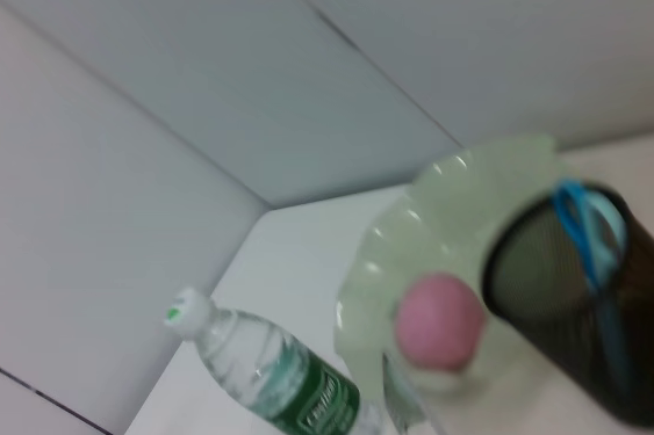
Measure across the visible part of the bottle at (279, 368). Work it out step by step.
Actual size: about 5.7 cm
Endpoints: (251, 409), (299, 341)
Apparent size = sqrt((299 - 251)^2 + (409 - 341)^2) = 83 px
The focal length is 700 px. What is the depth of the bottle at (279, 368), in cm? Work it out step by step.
Distance = focal length * actual size / apparent size = 700 * 5.7 / 83 = 48.1 cm
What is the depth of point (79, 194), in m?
0.890
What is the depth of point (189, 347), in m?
0.896
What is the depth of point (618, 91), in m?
0.488
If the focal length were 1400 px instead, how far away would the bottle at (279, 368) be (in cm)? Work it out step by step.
Distance = focal length * actual size / apparent size = 1400 * 5.7 / 83 = 96.1 cm
